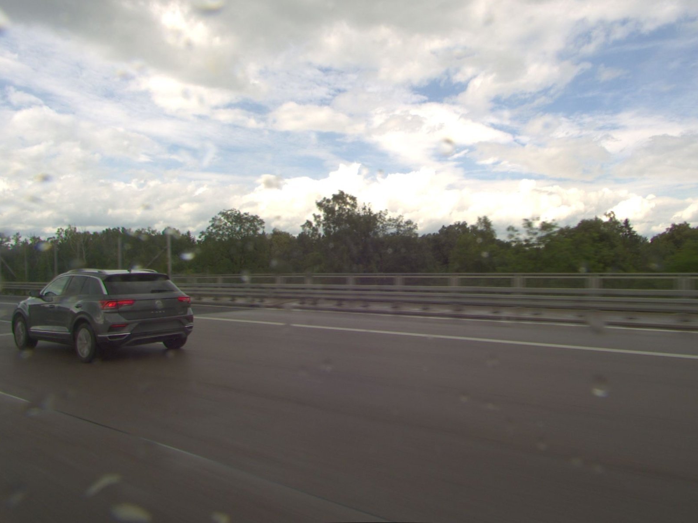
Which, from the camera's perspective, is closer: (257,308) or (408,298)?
(408,298)

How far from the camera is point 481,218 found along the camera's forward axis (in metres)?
56.0

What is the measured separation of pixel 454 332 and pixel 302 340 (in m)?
3.75

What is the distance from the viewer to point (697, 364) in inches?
264

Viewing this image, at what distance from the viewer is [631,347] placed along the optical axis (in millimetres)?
8042

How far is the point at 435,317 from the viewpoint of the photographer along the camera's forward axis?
557 inches

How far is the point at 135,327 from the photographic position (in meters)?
6.58

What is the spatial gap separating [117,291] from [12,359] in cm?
241

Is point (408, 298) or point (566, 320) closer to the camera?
point (566, 320)

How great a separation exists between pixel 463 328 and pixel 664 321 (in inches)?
225

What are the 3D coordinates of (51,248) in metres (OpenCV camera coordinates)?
(-25.82, -1.06, 39.14)

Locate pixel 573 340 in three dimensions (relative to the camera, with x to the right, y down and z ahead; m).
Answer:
(4.92, 1.66, 9.03)

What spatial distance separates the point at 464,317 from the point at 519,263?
112ft

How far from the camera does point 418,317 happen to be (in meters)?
14.4

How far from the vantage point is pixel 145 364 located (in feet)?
23.1

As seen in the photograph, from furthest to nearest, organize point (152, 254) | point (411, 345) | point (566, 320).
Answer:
point (152, 254)
point (566, 320)
point (411, 345)

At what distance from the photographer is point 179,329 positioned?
267 inches

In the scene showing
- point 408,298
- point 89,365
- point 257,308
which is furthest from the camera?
point 257,308

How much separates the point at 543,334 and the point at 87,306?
31.6 feet

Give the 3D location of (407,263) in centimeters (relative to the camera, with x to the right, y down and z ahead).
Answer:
(978, 38, 7019)

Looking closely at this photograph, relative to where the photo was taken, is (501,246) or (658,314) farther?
(501,246)

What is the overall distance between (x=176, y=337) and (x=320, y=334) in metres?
4.14

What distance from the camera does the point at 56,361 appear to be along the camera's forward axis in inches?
293
